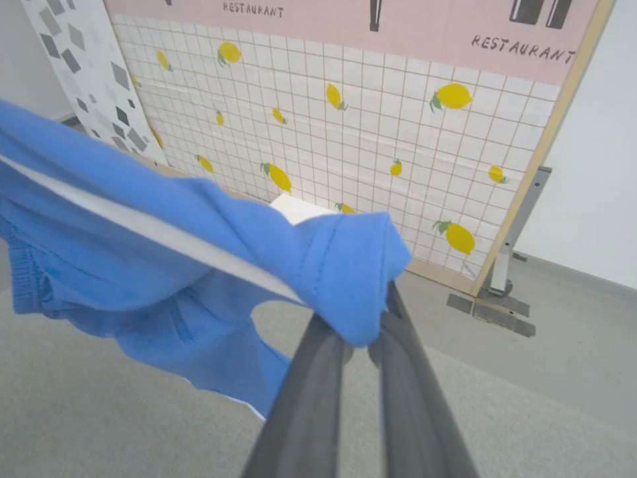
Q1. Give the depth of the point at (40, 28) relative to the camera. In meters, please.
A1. about 1.244 meters

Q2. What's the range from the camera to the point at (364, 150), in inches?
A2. about 33.0 inches

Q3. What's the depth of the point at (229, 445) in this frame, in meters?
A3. about 0.386 meters

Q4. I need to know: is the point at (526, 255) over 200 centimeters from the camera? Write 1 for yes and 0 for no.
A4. 0

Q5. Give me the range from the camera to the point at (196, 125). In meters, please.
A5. about 1.135 meters

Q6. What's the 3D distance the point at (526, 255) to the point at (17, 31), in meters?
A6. about 2.314 meters

